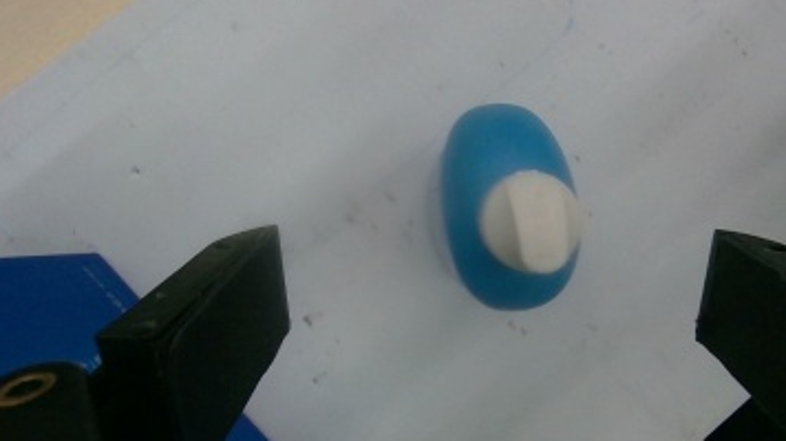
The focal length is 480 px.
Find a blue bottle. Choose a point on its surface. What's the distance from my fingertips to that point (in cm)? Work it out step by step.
Where the fingertips would meet: pixel (484, 248), depth ~ 11.4 cm
Blue bottle: pixel (513, 212), depth ~ 15.0 cm
Ahead = object depth - fingertip depth = 15.0 - 11.4 = 3.6 cm
Right of the fingertips ~ 1.2 cm
Down from the fingertips ~ -0.9 cm
Total distance = sqrt(ahead**2 + right**2 + down**2) = sqrt(3.6**2 + 1.2**2 + (-0.9)**2) = 3.9 cm
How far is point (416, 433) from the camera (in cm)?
34.3
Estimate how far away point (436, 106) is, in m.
0.343
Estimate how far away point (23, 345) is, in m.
0.217
